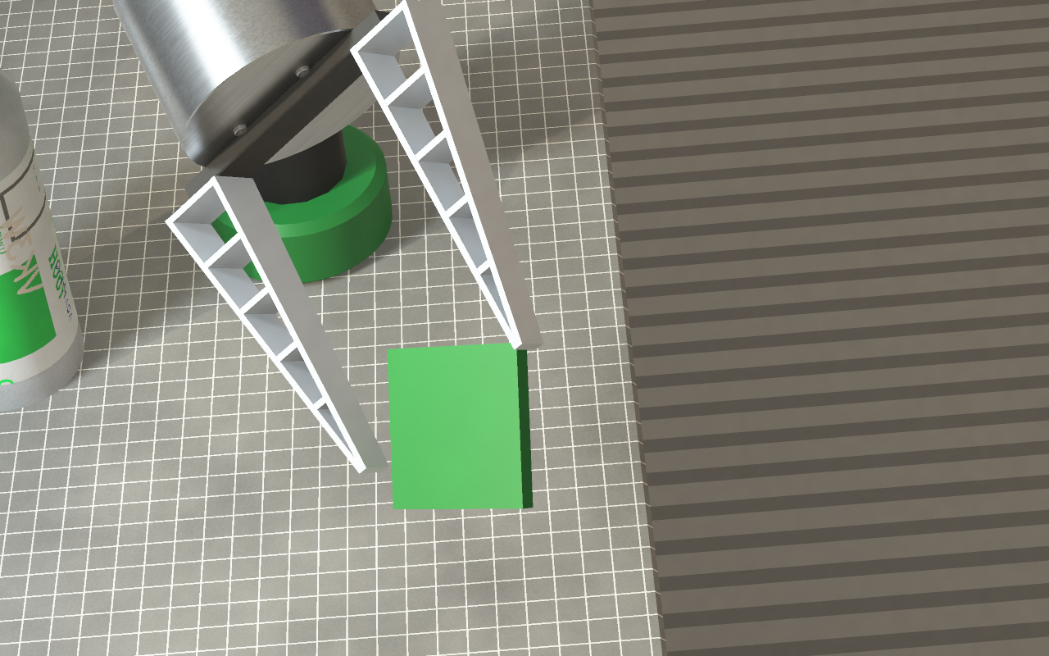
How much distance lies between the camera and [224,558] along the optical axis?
100.9 centimetres

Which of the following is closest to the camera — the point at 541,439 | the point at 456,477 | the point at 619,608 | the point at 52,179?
the point at 456,477

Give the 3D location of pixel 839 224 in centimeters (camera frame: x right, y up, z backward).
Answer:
(29.0, 9.6, -233.8)

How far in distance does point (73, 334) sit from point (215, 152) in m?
0.23

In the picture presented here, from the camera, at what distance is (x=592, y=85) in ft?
3.98

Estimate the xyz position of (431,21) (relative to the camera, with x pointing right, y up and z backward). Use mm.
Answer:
(-31, 102, -845)

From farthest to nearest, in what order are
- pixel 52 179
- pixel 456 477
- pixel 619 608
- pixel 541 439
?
pixel 52 179 → pixel 541 439 → pixel 619 608 → pixel 456 477

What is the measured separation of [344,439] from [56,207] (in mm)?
362

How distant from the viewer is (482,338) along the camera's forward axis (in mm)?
1092

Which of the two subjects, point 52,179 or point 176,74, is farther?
point 52,179

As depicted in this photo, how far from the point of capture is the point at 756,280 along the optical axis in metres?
2.29

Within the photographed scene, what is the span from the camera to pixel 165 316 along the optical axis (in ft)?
3.66

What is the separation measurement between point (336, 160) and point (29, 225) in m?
0.15

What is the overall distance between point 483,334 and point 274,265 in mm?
223

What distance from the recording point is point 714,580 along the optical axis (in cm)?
203.5

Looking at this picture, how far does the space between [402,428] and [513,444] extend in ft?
0.15

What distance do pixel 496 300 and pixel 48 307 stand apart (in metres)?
0.30

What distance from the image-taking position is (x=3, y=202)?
1.01 m

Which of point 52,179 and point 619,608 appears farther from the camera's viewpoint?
point 52,179

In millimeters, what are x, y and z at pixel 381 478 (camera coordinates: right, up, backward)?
(-58, -61, -1035)

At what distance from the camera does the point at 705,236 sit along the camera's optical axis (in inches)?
92.04

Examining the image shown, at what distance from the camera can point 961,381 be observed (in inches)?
85.80
